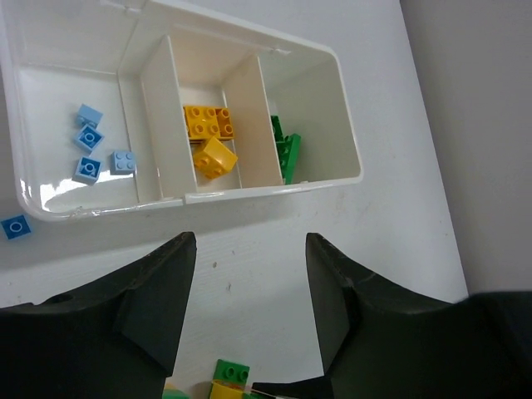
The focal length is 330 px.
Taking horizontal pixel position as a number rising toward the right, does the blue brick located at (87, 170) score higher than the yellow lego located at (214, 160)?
no
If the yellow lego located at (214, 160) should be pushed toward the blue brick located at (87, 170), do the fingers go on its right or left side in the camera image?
right
